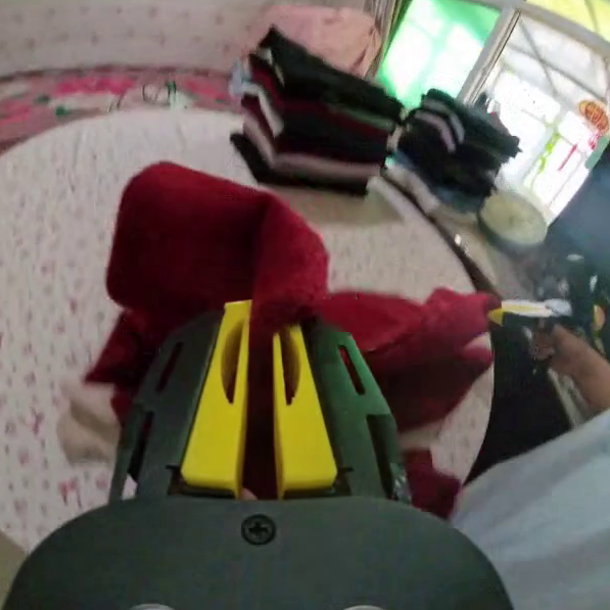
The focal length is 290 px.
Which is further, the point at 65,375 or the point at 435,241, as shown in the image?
the point at 435,241

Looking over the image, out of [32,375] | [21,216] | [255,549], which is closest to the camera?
[255,549]

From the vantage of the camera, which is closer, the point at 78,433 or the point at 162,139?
the point at 78,433

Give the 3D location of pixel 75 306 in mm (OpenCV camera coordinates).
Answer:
(-307, 1, 307)

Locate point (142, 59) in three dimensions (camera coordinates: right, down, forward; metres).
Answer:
(-1.302, -2.145, 1.669)

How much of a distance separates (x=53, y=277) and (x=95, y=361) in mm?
165

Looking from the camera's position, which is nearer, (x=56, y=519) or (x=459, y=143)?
(x=56, y=519)

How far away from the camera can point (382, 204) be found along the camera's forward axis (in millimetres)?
875

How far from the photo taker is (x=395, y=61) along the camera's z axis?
5.792 ft

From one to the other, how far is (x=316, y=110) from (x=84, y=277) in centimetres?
55.8

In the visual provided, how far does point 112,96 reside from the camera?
103.0cm

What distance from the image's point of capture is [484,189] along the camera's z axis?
960mm

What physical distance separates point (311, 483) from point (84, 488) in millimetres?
295

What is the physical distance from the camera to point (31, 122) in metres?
0.667

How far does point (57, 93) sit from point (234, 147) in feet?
4.415

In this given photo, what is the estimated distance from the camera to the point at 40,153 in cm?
46.5

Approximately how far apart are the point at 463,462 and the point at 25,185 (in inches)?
39.21

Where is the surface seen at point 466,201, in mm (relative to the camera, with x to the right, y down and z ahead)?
(608, -375, 953)

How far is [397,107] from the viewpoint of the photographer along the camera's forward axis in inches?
25.23

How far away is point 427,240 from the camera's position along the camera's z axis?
0.835m

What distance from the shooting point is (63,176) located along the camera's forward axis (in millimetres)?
446

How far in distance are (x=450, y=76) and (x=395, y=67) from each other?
1.621 ft

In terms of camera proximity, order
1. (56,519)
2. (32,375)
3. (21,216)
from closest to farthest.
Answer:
(56,519), (32,375), (21,216)
